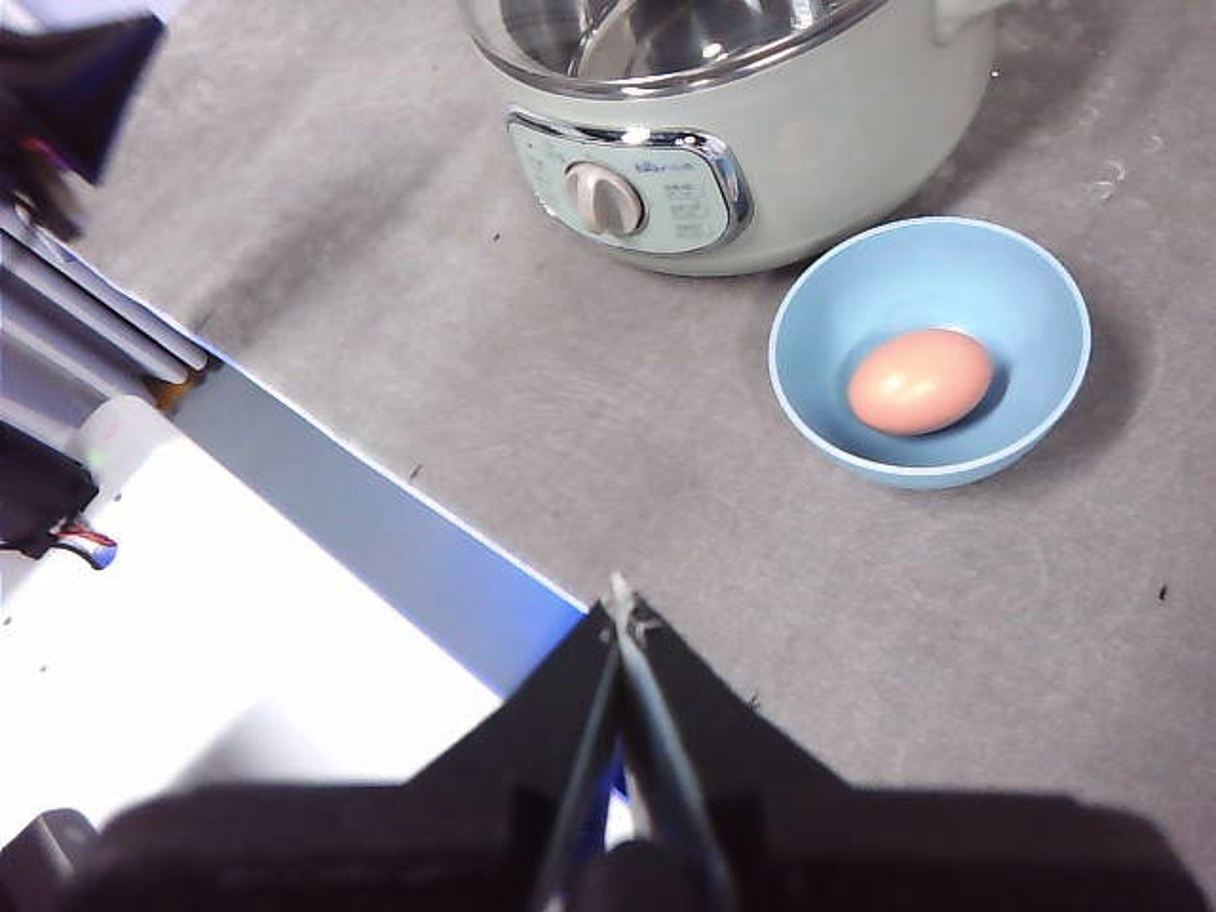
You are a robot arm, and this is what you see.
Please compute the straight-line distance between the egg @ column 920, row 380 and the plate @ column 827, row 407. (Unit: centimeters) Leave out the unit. 4.2
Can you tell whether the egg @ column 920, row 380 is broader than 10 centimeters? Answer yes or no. No
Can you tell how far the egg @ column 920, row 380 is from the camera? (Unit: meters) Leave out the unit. 0.352
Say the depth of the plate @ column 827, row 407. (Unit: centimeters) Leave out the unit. 37.8
